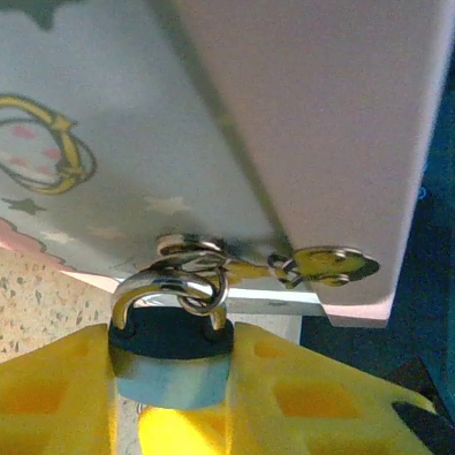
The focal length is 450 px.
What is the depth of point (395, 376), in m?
0.153
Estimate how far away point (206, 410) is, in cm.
10.3
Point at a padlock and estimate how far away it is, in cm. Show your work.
Pixel: (171, 354)
Endpoints: (108, 339), (233, 339)
Span in the image = 233 - 108 = 125 px
Real span ≈ 2.3 cm
Distance = focal length × real span / span in the image = 450 × 2.3 / 125 = 8.3 cm
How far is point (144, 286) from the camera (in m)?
0.076
